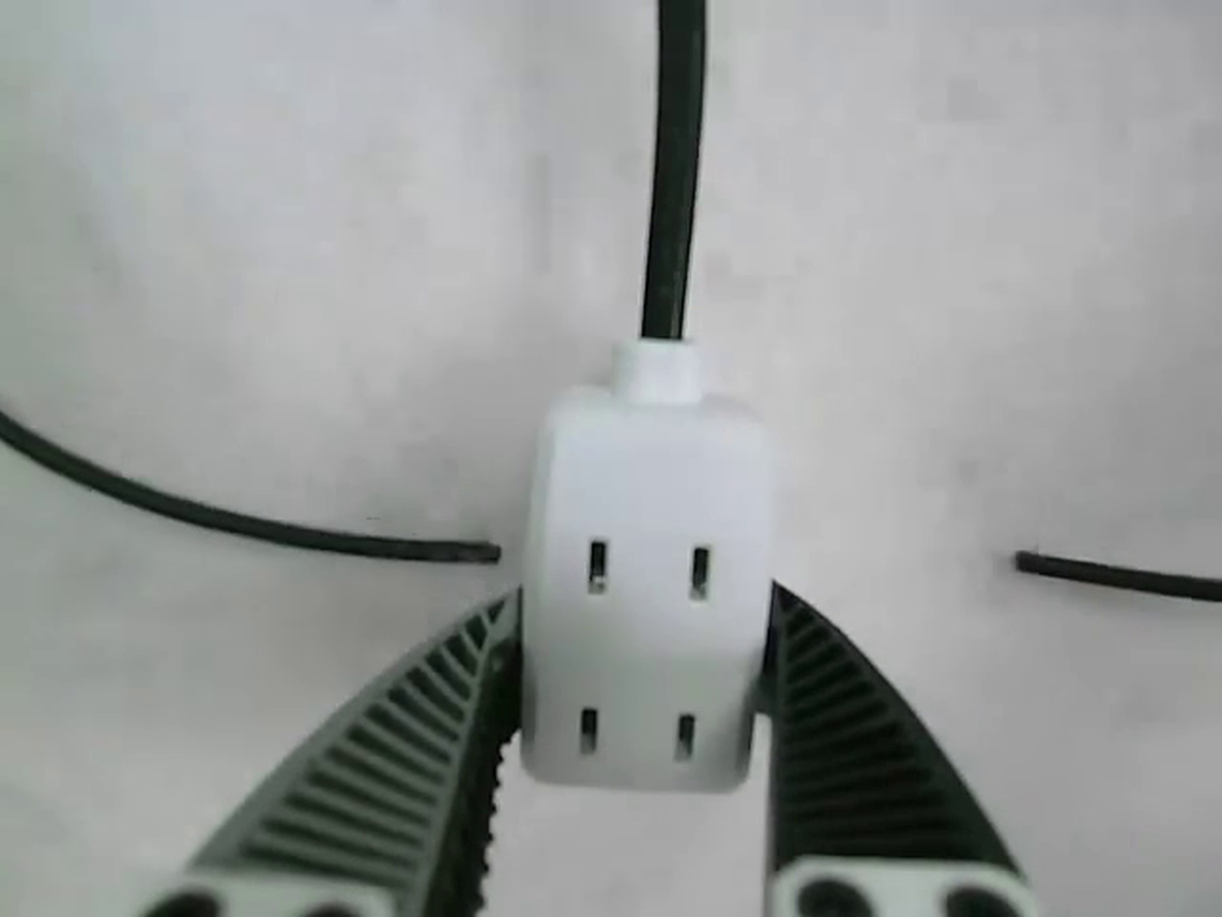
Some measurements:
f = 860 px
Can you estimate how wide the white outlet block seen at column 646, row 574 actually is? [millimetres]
30 millimetres.
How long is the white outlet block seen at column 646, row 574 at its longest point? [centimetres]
5.6 centimetres.
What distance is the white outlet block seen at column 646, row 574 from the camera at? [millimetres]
104 millimetres.
